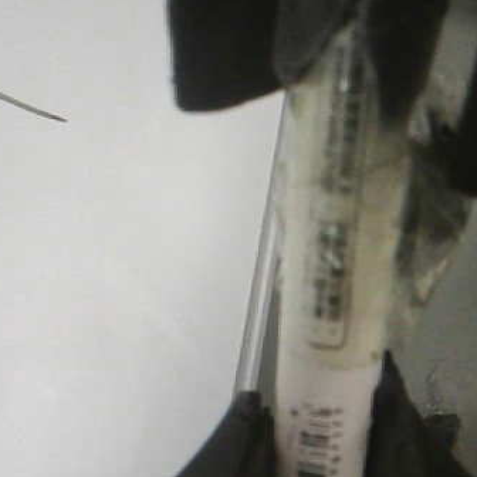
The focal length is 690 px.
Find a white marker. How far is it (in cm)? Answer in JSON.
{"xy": [344, 161], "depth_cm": 8.5}
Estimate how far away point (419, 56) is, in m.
0.08
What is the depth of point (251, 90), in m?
0.10
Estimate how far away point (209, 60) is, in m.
0.09
